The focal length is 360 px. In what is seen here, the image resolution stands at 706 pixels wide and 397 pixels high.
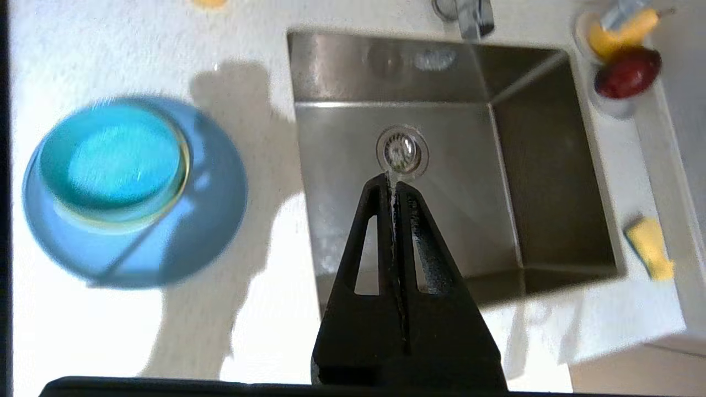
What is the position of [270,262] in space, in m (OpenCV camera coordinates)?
(-0.096, 0.069, 0.410)

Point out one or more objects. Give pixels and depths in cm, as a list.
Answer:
- sink basin (342, 166): 71.6 cm

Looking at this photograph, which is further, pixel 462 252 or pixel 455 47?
pixel 462 252

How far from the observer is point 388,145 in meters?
0.754

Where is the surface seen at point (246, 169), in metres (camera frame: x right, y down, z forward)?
(-0.126, -0.039, 0.422)

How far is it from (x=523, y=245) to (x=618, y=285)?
21.8cm

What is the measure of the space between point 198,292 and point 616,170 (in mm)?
683

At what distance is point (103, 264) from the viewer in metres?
0.353

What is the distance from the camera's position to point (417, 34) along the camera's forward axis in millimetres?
551

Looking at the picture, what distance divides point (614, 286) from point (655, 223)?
0.135 meters

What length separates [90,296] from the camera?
34.9 centimetres

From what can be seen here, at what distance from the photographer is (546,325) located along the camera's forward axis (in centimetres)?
51.6

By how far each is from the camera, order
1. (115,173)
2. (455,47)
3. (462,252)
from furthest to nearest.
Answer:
(462,252), (455,47), (115,173)

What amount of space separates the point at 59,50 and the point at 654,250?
2.821 ft

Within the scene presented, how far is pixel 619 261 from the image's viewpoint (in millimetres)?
592

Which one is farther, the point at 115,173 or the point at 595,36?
the point at 595,36

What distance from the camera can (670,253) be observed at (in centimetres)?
61.4

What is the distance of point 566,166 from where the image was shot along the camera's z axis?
2.212ft
